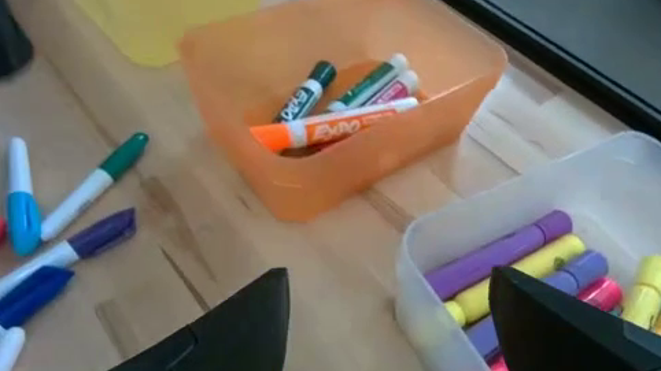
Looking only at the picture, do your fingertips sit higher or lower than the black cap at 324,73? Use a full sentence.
In the picture, the fingertips appear lower than the black cap at 324,73.

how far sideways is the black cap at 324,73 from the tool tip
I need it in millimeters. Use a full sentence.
Centering the tool tip on the black cap at 324,73 calls for a sideways translation of 35 millimeters to the left.

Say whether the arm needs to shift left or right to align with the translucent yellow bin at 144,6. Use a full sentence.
Relative to the gripper, the translucent yellow bin at 144,6 is on the left.

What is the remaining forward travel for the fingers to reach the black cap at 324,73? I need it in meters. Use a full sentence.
The gripper's remaining advance to be level with the black cap at 324,73 is 0.261 meters.

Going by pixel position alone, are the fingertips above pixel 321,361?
Yes.

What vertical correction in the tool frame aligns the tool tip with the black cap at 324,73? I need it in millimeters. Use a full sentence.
For the arm to point straight at the black cap at 324,73, its up/down shift in the gripper's own frame is 38 millimeters up.

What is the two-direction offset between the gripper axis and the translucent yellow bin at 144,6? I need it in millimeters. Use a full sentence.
The alignment correction needed for the translucent yellow bin at 144,6 in gripper coordinates is 155 millimeters to the left and 84 millimeters up.

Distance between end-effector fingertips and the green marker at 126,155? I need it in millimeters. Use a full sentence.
The gap from the gripper tips to the green marker at 126,155 is around 236 millimeters.

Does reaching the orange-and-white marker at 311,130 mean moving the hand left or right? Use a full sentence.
Relative to my fingers, the orange-and-white marker at 311,130 is on my left.

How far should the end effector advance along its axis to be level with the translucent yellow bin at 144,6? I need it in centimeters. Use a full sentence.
For the fingertips to be even with the translucent yellow bin at 144,6, the arm must advance 23.7 centimeters.

